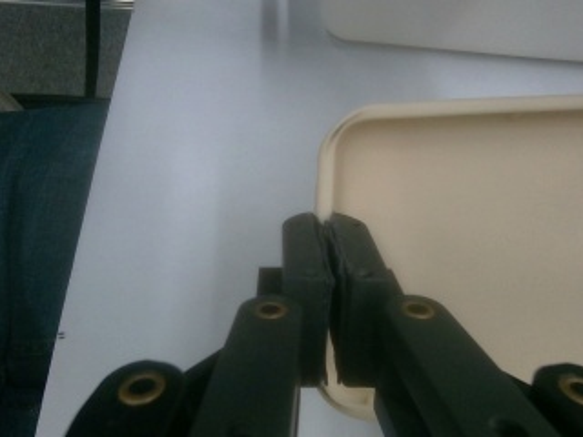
Estimate the distance between the camera and the spot at (248, 91).
22.9 centimetres.
The spot at (263, 357) is how far from the camera?
6.1 centimetres.
Looking at this photo, what's the depth of the spot at (316, 115)?
22.7 centimetres.
How far from the camera would you say the spot at (42, 294) is?
23.8 centimetres.
What's the depth of the spot at (26, 372) in this frame?
24.3 centimetres.
distance from camera to the spot at (476, 172)?
16.5 centimetres.
